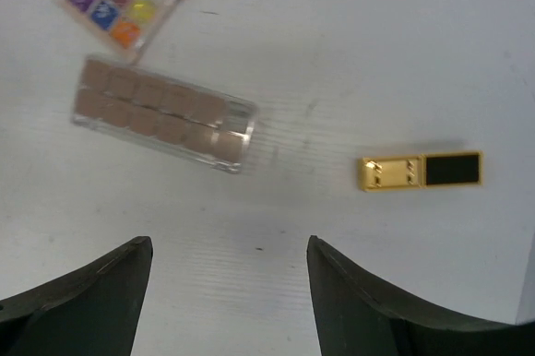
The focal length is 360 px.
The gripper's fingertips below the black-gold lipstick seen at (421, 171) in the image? Yes.
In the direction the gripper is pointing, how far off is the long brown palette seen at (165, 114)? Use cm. Approx. 12.8 centimetres.
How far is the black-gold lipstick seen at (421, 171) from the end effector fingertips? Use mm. Approx. 151 millimetres.
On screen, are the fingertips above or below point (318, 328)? Above.
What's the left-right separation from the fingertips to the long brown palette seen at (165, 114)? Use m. Left: 0.050 metres.
